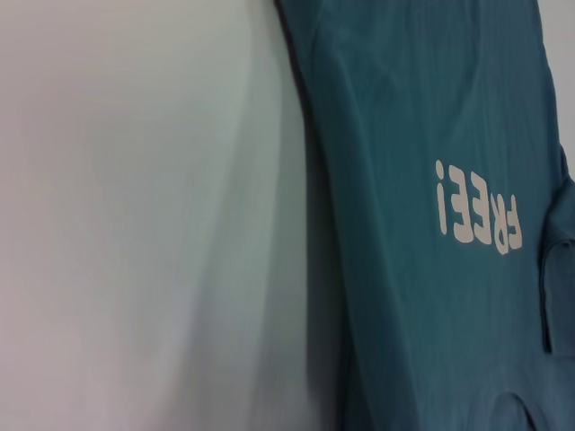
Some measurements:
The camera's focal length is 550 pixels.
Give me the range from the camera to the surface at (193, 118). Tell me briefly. The surface at (193, 118) is at a depth of 20.7 centimetres.
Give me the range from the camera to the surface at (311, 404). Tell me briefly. The surface at (311, 404) is at a depth of 23.9 centimetres.
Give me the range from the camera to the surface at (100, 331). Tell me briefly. The surface at (100, 331) is at a depth of 16.5 centimetres.
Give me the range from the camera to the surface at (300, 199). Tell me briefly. The surface at (300, 199) is at a depth of 25.3 centimetres.
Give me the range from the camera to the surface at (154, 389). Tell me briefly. The surface at (154, 389) is at a depth of 17.7 centimetres.
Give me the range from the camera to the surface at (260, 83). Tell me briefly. The surface at (260, 83) is at a depth of 24.1 centimetres.
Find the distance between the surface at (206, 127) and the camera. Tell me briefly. Seen from the camera, the surface at (206, 127) lies at a depth of 21.1 centimetres.
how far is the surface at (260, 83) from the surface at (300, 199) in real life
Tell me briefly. The real-world distance between the surface at (300, 199) and the surface at (260, 83) is approximately 5.5 centimetres.
